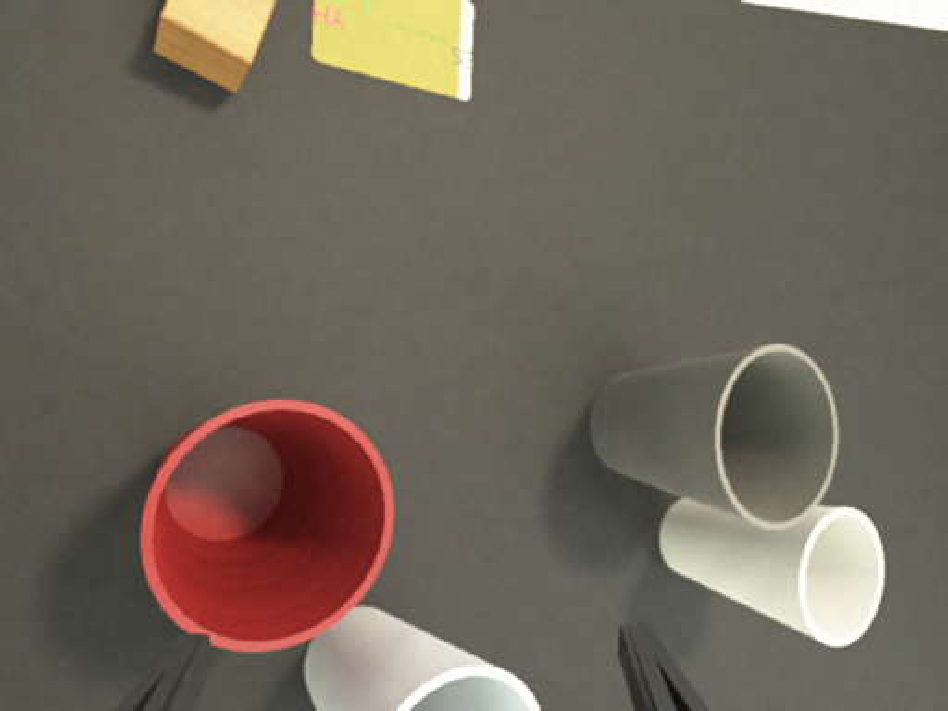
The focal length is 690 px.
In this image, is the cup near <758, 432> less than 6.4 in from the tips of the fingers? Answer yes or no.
no
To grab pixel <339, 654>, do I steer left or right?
The lateral correction needed for pixel <339, 654> is to the left.
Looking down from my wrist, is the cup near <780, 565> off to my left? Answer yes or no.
no
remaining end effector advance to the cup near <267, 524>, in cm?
Ignoring sideways offset, the cup near <267, 524> is ahead of the fingertips along the tool axis by 16.0 cm.
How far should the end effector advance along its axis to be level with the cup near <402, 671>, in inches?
Moving straight along its axis, the tool tip reaches the level of the cup near <402, 671> after 3.6 in.
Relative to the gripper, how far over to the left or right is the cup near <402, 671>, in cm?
Compared with the fingertips, the cup near <402, 671> sits off to the side by 1.3 cm to the left.
